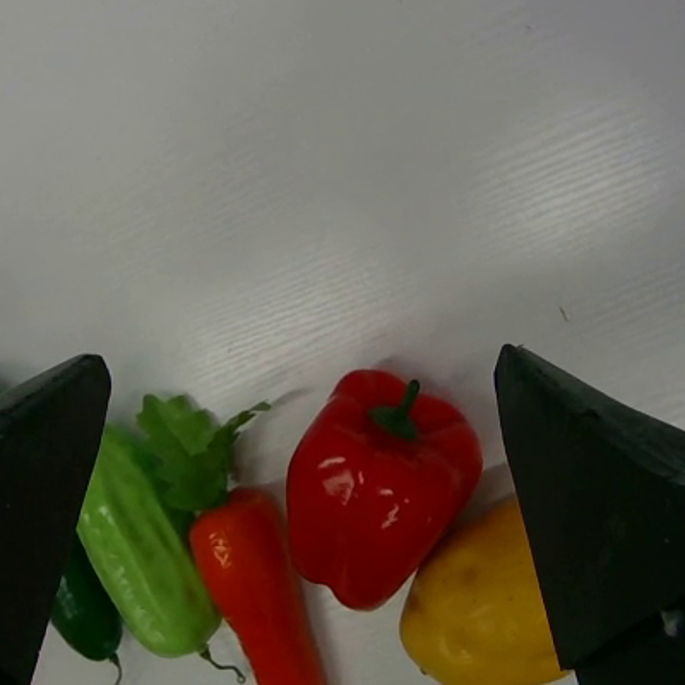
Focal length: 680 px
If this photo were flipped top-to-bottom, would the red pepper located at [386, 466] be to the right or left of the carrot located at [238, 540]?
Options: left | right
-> right
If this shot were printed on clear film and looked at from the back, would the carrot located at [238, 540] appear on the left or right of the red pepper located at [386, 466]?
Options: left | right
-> right
